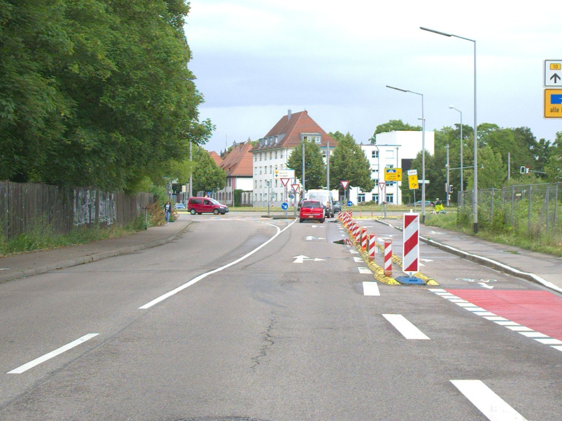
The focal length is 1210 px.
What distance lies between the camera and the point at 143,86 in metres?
37.2

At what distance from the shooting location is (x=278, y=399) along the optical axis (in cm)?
886

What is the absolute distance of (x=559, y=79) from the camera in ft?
97.7

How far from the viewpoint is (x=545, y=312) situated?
643 inches

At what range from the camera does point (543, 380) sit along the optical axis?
9968 millimetres

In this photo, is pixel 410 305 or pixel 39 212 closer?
pixel 410 305

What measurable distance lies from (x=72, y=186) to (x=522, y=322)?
2777cm

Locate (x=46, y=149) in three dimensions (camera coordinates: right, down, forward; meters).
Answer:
(-6.82, -1.78, 35.40)

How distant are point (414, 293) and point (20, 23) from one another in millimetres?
11464

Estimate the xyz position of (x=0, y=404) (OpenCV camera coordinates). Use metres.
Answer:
(-1.97, 1.35, 8.55)

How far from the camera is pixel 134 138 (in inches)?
1487

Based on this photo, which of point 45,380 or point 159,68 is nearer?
point 45,380

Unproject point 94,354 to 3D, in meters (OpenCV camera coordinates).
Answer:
(-1.72, 1.32, 11.22)

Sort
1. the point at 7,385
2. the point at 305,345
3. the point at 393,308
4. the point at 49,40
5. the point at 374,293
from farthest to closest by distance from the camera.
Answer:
the point at 49,40
the point at 374,293
the point at 393,308
the point at 305,345
the point at 7,385

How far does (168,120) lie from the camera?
1560 inches

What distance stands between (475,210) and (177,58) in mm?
23937

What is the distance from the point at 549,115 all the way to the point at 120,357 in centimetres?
2086

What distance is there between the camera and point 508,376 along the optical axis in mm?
10085

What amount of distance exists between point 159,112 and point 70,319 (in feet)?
78.5

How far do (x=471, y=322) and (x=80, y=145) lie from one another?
24.7 meters

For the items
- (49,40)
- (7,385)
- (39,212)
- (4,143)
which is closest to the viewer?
(7,385)

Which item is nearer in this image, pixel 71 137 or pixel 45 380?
pixel 45 380

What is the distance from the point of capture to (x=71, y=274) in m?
23.4
